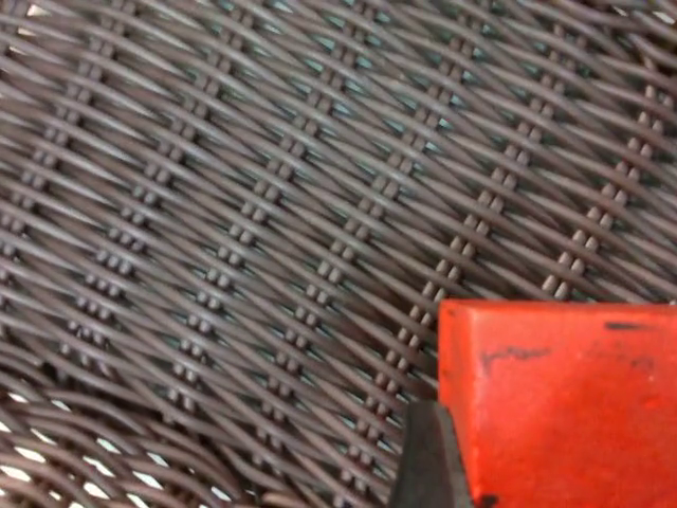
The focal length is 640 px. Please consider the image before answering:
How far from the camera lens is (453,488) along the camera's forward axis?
0.084m

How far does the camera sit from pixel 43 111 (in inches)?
5.57

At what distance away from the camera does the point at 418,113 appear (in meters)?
0.137

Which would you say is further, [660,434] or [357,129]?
[357,129]

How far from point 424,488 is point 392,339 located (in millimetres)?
52

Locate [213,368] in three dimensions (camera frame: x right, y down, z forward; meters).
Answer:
(-0.027, 0.021, 0.139)

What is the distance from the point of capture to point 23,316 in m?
0.142

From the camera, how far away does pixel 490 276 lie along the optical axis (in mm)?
134

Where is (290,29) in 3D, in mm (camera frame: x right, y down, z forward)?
(-10, -52, 139)

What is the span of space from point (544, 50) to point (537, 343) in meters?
0.076

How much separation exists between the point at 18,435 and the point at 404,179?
0.312 feet

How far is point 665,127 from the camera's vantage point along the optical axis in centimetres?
13.3

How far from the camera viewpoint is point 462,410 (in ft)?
0.296

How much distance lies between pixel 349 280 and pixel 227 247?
0.027 metres

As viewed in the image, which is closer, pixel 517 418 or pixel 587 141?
pixel 517 418

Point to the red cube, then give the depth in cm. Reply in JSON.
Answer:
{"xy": [562, 407], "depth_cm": 8.4}

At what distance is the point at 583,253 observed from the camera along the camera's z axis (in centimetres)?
13.2
